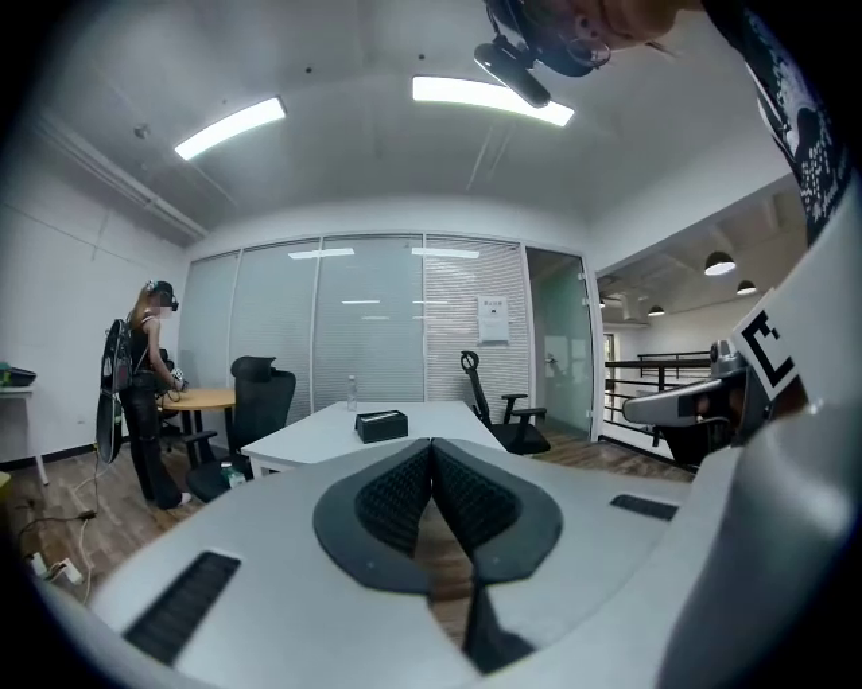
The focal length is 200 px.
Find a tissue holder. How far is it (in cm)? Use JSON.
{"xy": [380, 425], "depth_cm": 79.7}
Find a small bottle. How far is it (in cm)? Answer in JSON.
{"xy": [352, 392], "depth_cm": 126.0}
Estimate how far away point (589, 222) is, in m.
2.143
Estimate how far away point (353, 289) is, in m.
1.866
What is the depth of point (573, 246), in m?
2.102
